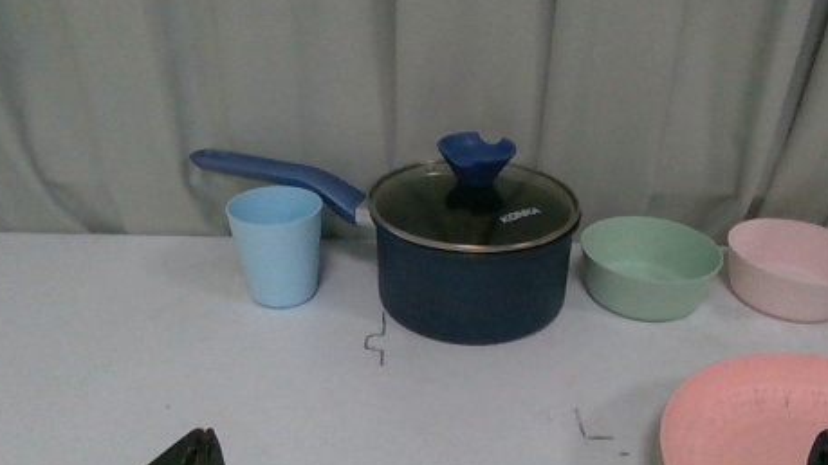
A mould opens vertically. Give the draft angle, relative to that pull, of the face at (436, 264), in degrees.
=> 9 deg
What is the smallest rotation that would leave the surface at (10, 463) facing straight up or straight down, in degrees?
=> 0 deg
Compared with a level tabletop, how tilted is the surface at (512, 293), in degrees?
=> 81 deg
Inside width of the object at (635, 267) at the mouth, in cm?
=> 11 cm
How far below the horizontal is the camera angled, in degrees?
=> 26 deg
